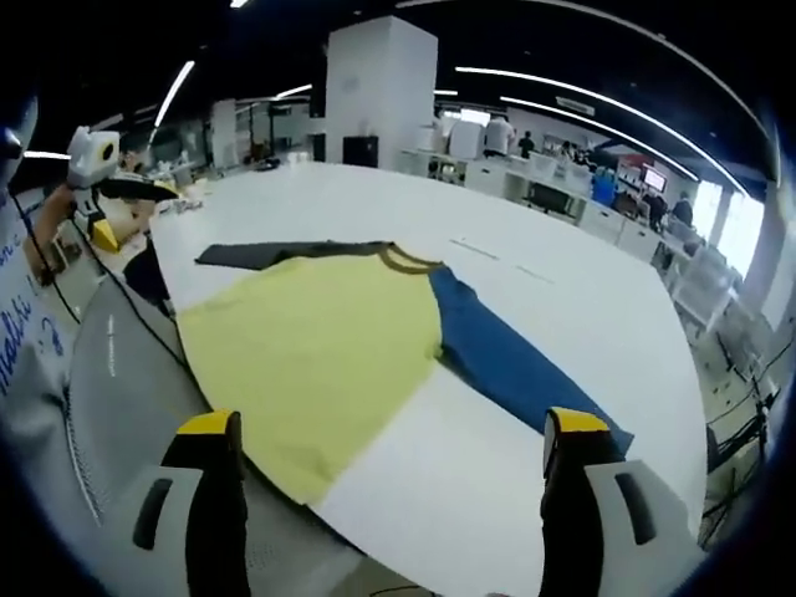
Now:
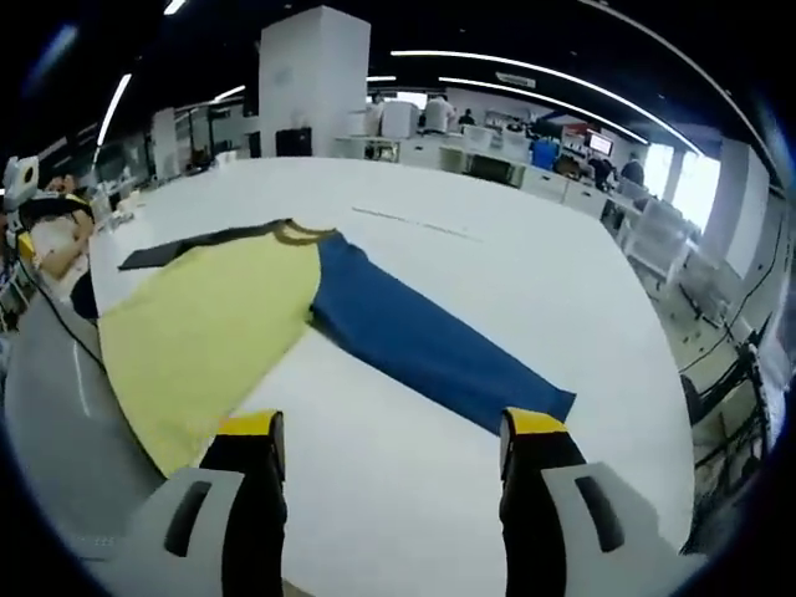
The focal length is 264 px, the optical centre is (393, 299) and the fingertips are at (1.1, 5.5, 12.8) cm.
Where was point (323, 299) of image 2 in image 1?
[451, 337]
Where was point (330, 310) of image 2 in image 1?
[460, 349]
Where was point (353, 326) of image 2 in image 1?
[480, 367]
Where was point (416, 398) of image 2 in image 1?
[533, 436]
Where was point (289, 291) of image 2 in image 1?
[412, 324]
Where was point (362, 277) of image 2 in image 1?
[477, 318]
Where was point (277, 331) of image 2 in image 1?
[410, 365]
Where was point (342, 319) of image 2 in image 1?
[471, 359]
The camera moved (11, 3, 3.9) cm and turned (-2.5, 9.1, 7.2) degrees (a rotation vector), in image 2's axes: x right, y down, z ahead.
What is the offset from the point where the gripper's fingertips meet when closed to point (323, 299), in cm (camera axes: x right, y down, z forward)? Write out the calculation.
Match in image 1: (451, 337)
Lens distortion: small
Corrected for the turn = (451, 337) rotated by (2.5, -9.1, -7.2) degrees = (412, 320)
Disparity in x = 412 − 323 = 89 px
Pixels from centre = 412 − 393 = 19 px
Depth = (focal length × move right − pixels from centre × move ahead) / disparity = (264 × 11 − 19 × 3.9) / 89 = (2904 − 74.1) / 89 = 2829.9 / 89 = 31.8 cm
Right of the camera = (x − centre x) × depth / focal length = (323 − 393) × 31.8 / 264 = -8.4 cm
Down from the camera = (y − centre y) × depth / focal length = (299 − 299) × 31.8 / 264 = 0.0 cm
From the fingertips = (right, down, depth) − fingertips = (-8.4, 0.0, 31.8) − (1.1, 5.5, 12.8) = (-9.5, -5.5, 19.0) cm
If I closed now, would that point be between the fingertips? no
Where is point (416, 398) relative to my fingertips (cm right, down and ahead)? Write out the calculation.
Match in image 1: (533, 436)
Lens distortion: too large to triangulate
Estimated depth ≈ 22.8 cm
Right of the camera ≈ 2.1 cm
Down from the camera ≈ 9.1 cm
From the fingertips = (right, down, depth) − fingertips = (2.1, 9.1, 22.8) − (1.1, 5.5, 12.8) = (1.0, 3.6, 10.0) cm
If I closed now, would that point be between the fingertips? no
